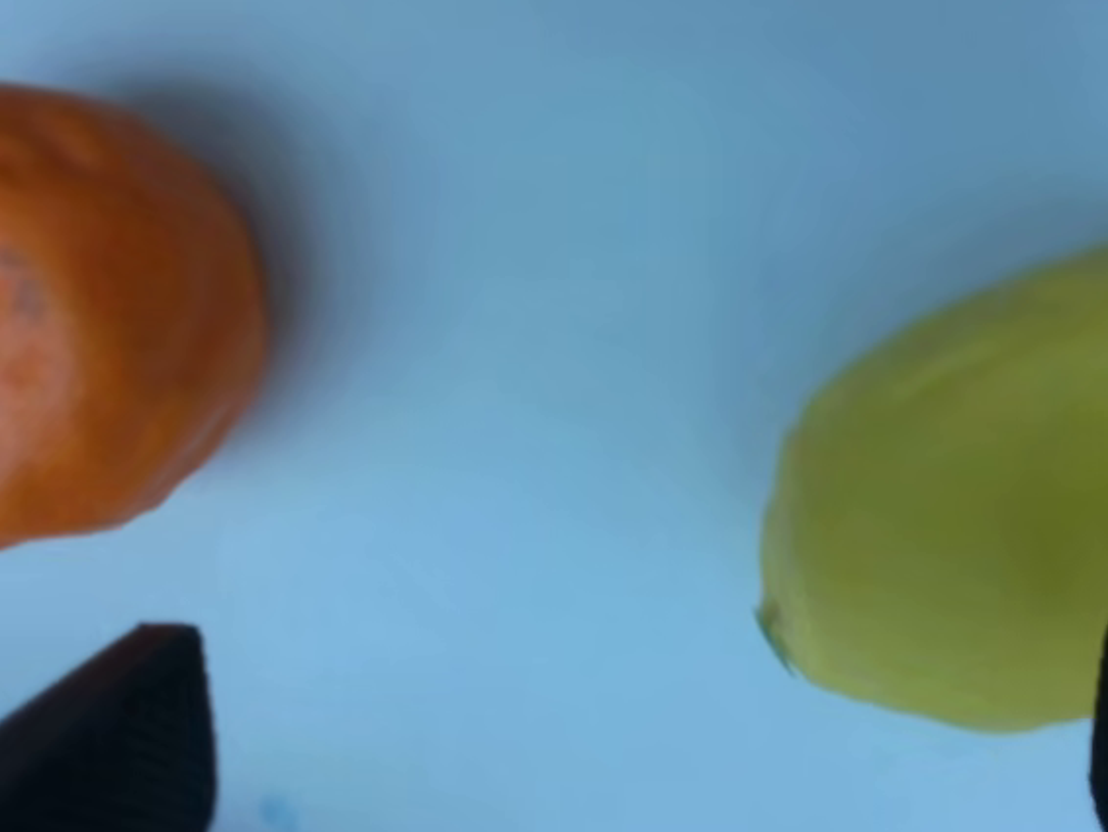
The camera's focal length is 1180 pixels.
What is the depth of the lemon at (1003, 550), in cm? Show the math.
Real span ≈ 5.8 cm
Edge pixels: (1003, 284), (1003, 729)
Apparent span = 729 - 284 = 445 px
Depth = focal length × real span / apparent span = 1180 × 5.8 / 445 = 15.4 cm
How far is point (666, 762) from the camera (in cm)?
21.4
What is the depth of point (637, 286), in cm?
20.1
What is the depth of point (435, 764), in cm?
22.1
